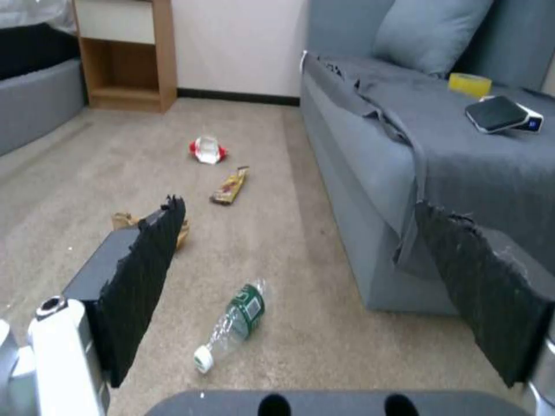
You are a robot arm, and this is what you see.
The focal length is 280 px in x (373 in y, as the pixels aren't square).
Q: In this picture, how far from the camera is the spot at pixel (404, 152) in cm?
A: 48.8cm
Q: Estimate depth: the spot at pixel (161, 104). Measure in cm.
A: 157.1cm
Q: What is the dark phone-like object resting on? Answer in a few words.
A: On the grey sofa seat
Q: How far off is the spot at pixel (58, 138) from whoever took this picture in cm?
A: 120.3cm
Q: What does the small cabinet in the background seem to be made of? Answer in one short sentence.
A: The cabinet seems to be made of wood or a wood-like board.
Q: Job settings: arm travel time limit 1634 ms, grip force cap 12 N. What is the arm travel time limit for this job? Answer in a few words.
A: 1634 ms
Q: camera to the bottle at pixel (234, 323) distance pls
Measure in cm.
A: 53.6cm
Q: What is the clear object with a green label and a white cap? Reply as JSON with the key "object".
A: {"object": "plastic bottle"}
